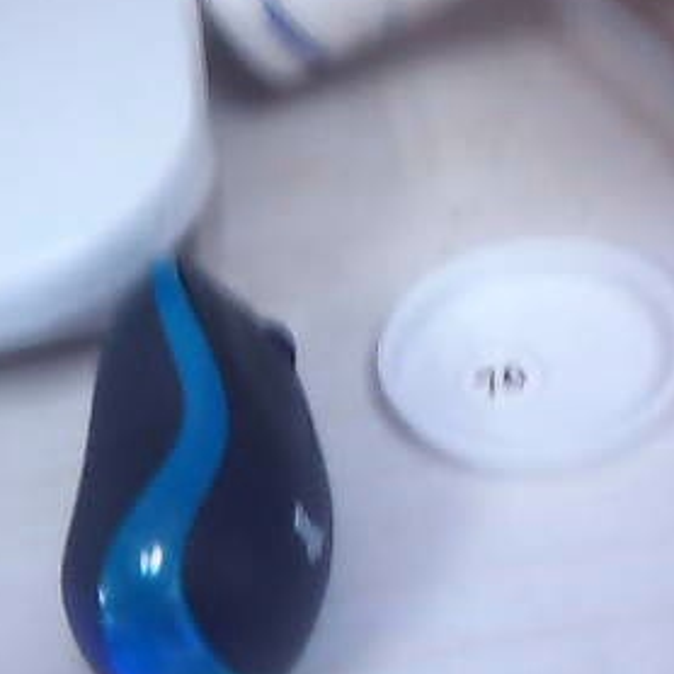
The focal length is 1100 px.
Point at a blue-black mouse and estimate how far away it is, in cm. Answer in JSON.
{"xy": [195, 500], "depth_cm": 18.3}
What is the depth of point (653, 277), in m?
0.247
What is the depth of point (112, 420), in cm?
20.1
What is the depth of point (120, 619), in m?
0.179
